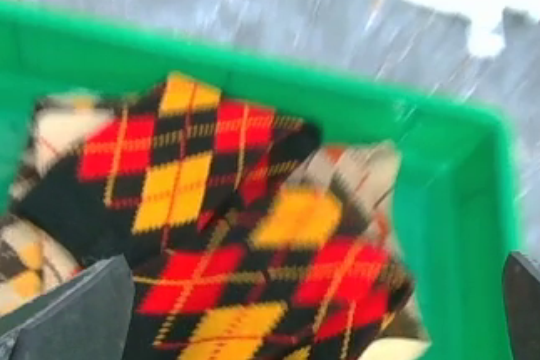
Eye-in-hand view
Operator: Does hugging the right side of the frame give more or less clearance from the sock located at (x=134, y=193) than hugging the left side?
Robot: more
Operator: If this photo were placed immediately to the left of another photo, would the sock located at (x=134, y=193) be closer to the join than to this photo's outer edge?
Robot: no
